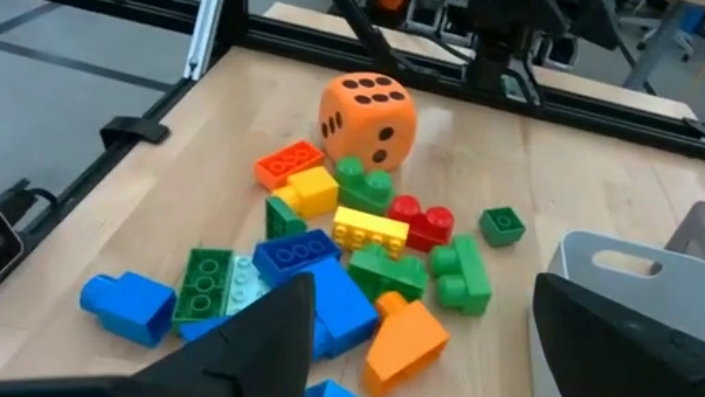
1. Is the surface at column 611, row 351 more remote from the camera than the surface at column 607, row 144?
no
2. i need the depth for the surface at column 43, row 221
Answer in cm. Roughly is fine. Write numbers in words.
thirty-eight centimetres
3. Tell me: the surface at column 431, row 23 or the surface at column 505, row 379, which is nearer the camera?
the surface at column 505, row 379
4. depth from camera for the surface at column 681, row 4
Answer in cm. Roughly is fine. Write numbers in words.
two hundred eleven centimetres
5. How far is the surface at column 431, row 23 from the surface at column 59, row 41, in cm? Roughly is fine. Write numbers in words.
one hundred eighty-four centimetres
